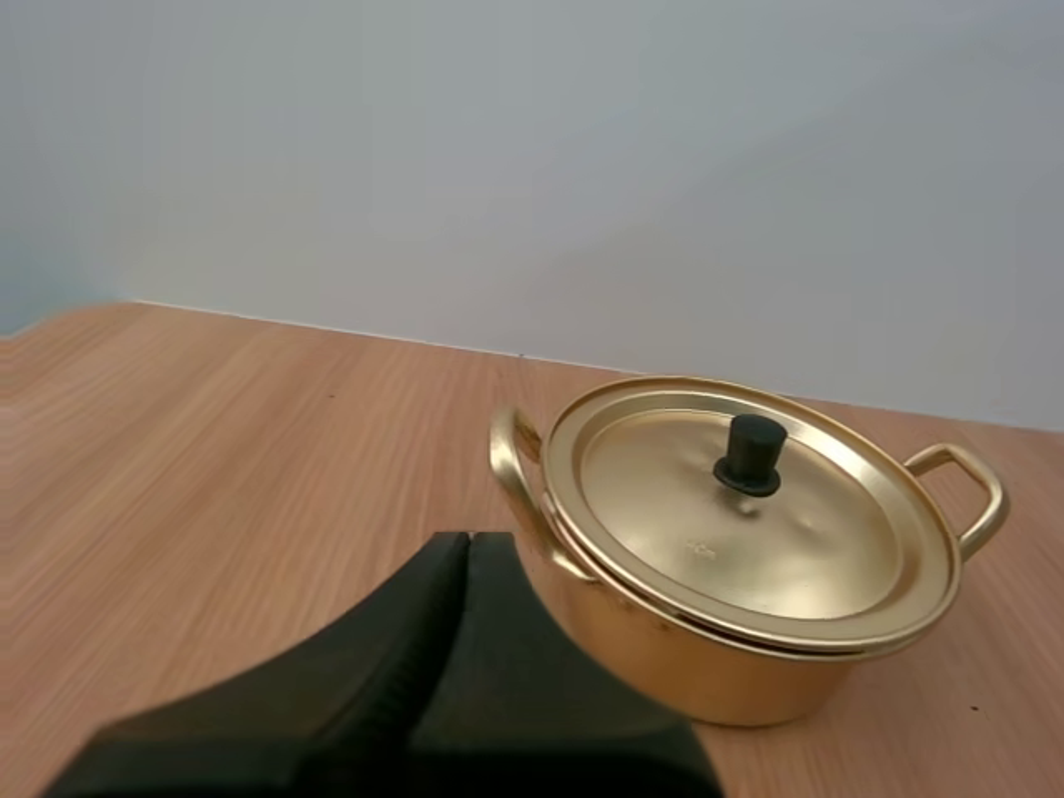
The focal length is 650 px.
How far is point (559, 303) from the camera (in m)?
0.48
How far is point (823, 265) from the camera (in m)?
0.46
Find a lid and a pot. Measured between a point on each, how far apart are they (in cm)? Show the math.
Lid: at (762, 524), depth: about 24.5 cm
Pot: at (733, 549), depth: about 23.5 cm
Gap across the image: about 1.6 cm
Depth gap = 24.5 - 23.5 = 1.0 cm
Distance = sqrt(gap across the image^2 + depth gap^2) = sqrt(1.6^2 + 1.0^2) = 1.9 cm
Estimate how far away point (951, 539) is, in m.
0.25
